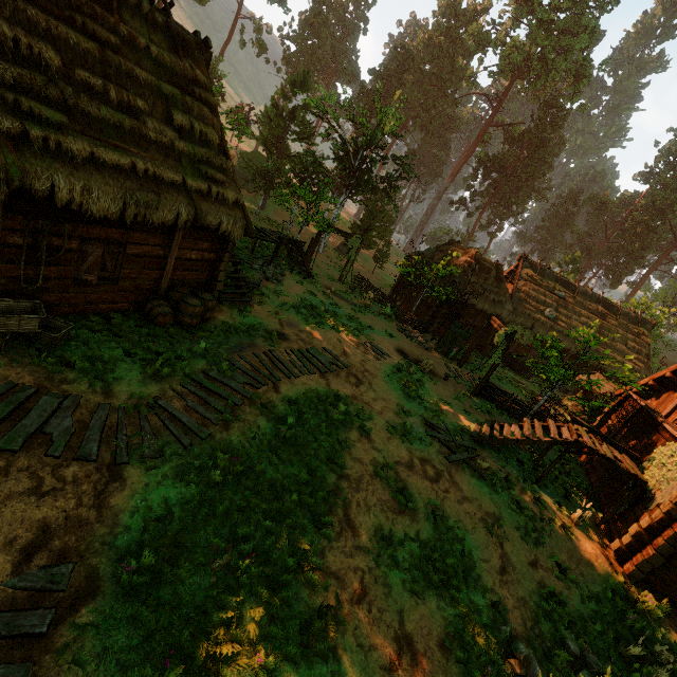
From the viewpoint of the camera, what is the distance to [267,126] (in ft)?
115

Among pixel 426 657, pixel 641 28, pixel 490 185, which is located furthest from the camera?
pixel 641 28

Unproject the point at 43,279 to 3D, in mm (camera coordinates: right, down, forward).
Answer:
(-6813, -1358, 7828)

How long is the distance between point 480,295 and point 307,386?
17.6m

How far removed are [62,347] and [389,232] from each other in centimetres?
4547

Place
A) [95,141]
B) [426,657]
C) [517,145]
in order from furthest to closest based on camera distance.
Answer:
1. [517,145]
2. [95,141]
3. [426,657]

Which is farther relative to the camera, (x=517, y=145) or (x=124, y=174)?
(x=517, y=145)

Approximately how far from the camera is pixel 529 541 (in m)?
9.62

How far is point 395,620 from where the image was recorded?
20.4 ft

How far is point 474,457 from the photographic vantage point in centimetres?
1133

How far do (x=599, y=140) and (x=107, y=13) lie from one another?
9900 centimetres

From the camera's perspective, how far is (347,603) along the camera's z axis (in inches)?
239

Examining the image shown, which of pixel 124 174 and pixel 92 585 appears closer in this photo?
pixel 92 585

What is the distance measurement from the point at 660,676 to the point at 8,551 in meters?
12.7

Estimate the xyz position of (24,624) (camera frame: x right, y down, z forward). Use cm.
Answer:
(-381, 348, 411)

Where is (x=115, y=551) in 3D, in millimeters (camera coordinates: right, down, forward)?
(-3361, 3217, 5109)

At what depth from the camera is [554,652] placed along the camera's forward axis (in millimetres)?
7203

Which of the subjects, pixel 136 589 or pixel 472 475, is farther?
pixel 472 475

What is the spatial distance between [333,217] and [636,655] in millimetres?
31128

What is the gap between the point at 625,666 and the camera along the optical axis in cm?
784

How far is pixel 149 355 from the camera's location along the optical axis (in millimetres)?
8742

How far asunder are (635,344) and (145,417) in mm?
34915

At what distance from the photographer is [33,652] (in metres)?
4.04
